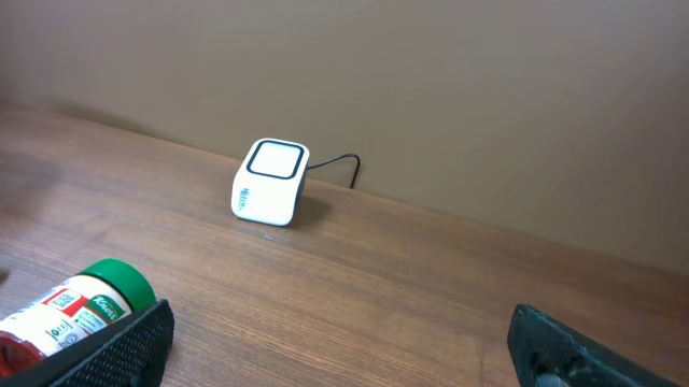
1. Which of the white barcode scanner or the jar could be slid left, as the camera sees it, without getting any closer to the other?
the jar
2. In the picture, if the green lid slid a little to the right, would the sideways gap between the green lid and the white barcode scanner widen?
no
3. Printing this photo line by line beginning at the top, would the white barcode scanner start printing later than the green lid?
no
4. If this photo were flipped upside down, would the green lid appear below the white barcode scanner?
no
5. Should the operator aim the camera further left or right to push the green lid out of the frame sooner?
right
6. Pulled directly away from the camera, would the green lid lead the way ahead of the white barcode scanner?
no
